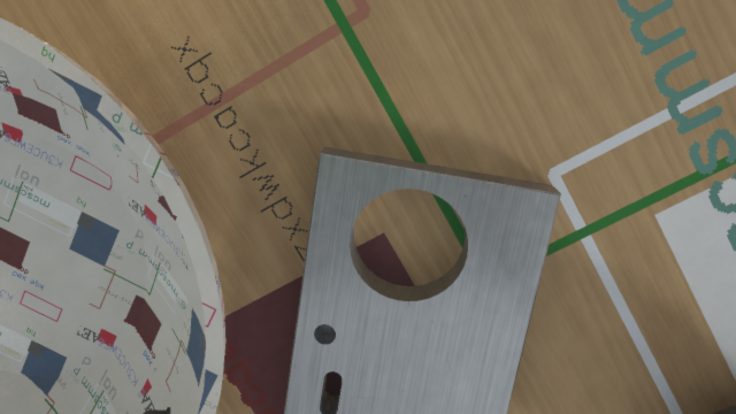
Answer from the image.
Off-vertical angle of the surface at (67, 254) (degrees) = 90
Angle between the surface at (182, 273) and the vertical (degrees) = 42
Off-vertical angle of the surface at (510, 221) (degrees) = 90
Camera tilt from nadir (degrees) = 15
